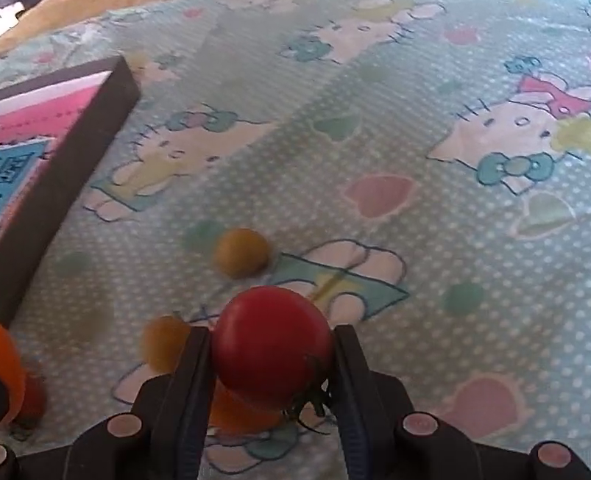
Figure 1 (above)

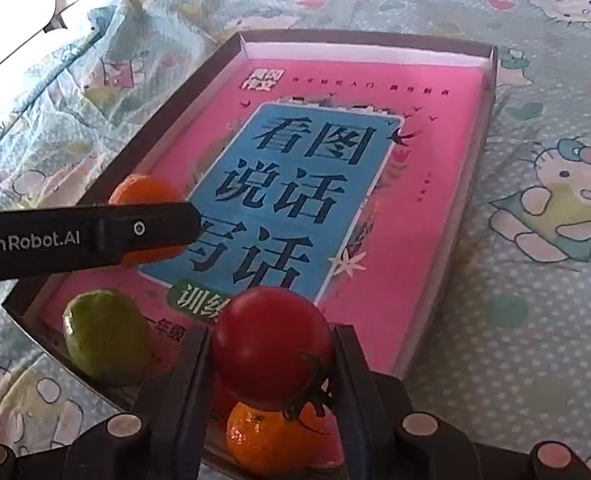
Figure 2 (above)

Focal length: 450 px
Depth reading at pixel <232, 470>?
about 0.156 meters
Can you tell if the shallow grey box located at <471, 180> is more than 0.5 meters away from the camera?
no
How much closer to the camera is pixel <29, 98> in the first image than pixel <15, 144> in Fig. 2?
0.057 meters
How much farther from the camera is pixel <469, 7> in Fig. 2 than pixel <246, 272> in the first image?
0.176 meters
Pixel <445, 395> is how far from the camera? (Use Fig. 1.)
about 0.150 meters
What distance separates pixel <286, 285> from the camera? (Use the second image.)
about 0.233 meters
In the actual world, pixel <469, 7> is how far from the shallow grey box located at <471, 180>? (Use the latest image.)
about 0.272 meters
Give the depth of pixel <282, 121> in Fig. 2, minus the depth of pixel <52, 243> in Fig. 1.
0.069 meters
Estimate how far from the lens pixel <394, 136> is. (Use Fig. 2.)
about 0.282 meters
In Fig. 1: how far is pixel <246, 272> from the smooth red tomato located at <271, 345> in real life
about 0.105 meters
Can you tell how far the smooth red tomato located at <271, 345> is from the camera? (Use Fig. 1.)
about 0.105 meters
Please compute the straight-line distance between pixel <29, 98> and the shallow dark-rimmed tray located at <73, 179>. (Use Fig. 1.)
about 0.177 meters
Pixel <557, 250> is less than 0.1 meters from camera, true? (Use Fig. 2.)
no
